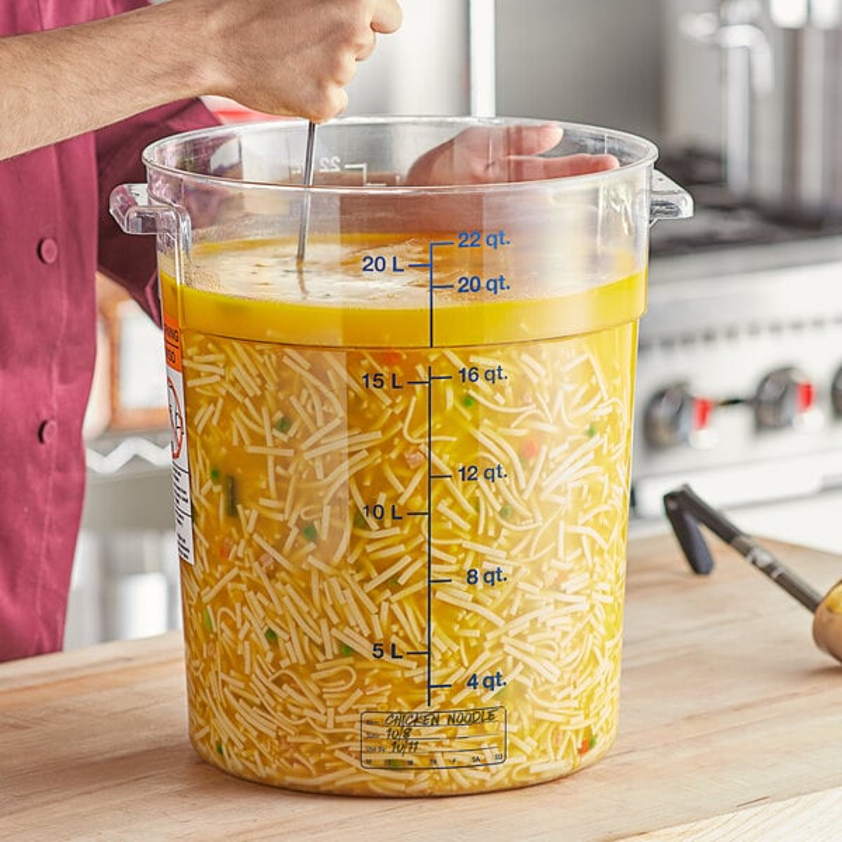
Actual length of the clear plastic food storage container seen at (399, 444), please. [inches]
16.5 inches
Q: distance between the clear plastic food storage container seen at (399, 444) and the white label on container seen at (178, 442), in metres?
0.178 metres
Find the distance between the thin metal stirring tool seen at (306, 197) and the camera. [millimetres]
1617 millimetres
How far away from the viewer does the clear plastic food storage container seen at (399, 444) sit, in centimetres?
162.7 centimetres
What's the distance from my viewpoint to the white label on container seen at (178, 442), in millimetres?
1731 millimetres
